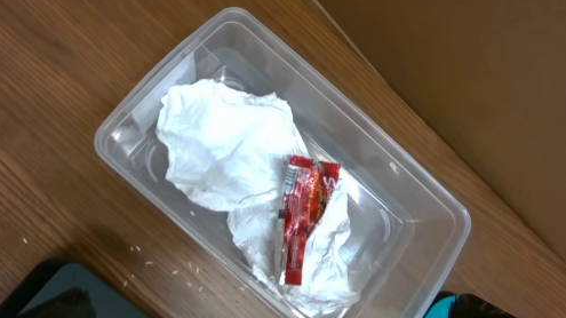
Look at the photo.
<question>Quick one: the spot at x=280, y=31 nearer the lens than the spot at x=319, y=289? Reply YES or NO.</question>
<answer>NO</answer>
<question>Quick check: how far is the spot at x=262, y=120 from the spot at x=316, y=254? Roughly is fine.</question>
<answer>~16 cm</answer>
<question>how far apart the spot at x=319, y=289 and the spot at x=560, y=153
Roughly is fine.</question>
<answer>~29 cm</answer>
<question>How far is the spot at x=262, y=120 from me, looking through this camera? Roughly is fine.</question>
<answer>~41 cm</answer>
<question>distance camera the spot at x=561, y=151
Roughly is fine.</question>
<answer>~39 cm</answer>
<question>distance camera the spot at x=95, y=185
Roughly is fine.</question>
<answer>~38 cm</answer>
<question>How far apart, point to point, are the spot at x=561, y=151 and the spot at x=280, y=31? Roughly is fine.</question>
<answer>~34 cm</answer>
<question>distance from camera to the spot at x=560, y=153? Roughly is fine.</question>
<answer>~39 cm</answer>
